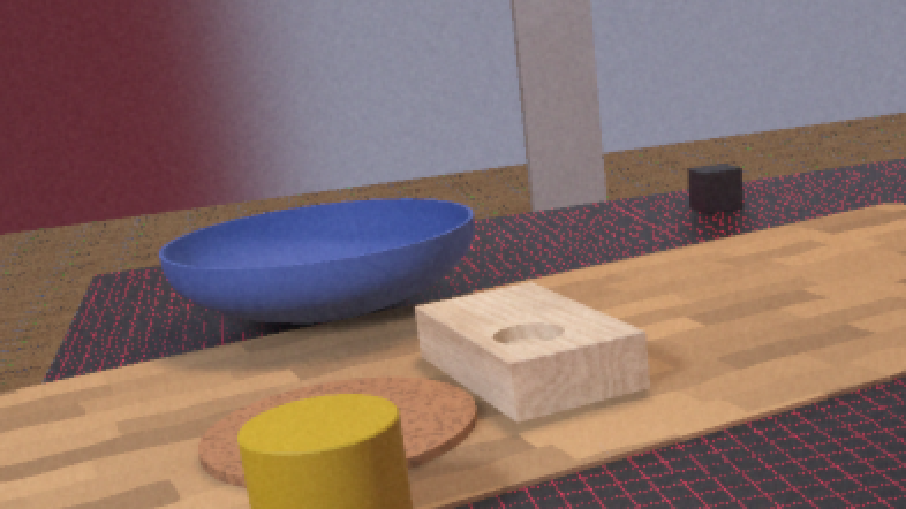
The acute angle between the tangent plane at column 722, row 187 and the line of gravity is 0°.
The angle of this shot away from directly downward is 78°.
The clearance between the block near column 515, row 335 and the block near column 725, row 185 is 9.9 in.
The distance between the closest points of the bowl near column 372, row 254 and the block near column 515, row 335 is 1.5 in.
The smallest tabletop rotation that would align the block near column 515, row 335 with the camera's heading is 20°.
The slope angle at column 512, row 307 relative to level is 0°.
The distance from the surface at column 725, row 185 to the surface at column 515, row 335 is 12.7 in.
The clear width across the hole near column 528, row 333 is 1.1 in.
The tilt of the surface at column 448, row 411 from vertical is 90°.
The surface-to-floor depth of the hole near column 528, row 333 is 0.2 in.
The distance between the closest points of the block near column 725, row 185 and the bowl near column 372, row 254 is 7.2 in.
